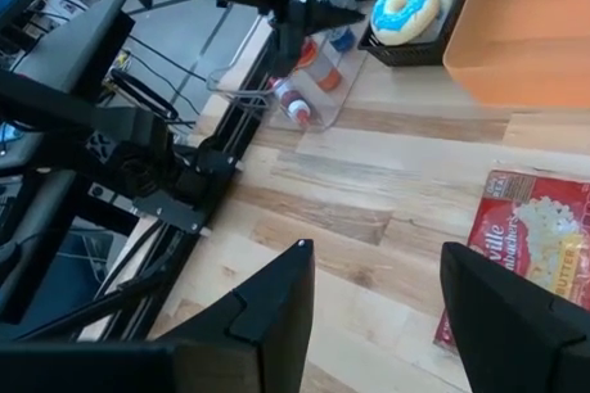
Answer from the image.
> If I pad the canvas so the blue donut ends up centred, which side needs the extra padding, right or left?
right
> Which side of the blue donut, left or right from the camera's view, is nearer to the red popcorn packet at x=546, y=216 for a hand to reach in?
right
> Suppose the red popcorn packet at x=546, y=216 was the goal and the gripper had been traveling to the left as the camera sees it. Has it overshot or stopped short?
overshot
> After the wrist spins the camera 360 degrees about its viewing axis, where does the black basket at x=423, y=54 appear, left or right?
right
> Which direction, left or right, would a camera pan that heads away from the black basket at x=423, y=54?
left
